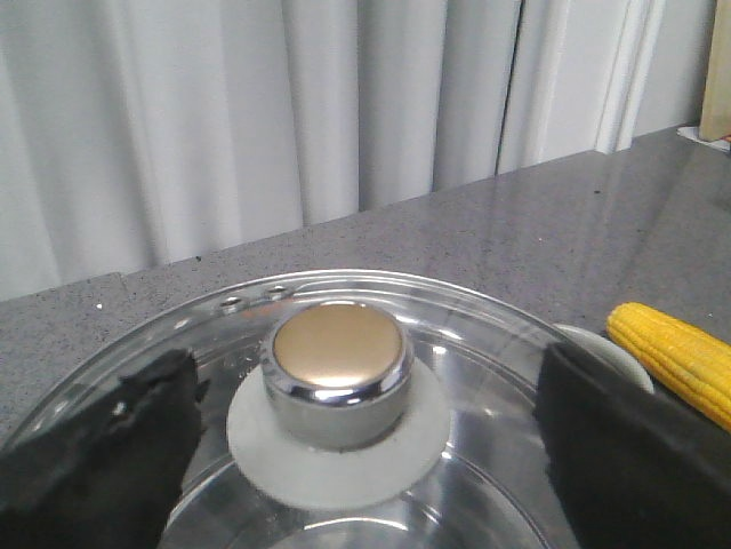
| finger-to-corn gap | 36.0 centimetres |
